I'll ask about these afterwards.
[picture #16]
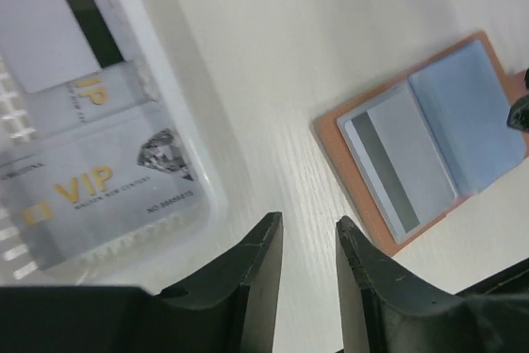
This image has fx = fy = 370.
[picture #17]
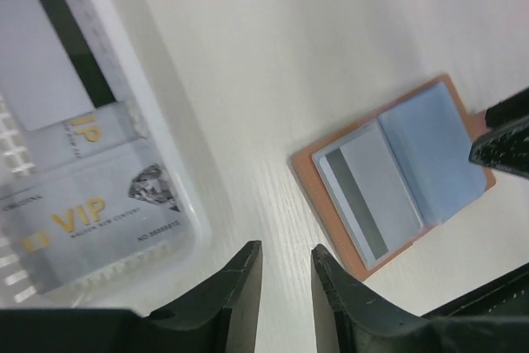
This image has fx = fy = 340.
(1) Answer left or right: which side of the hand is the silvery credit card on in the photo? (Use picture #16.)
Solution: left
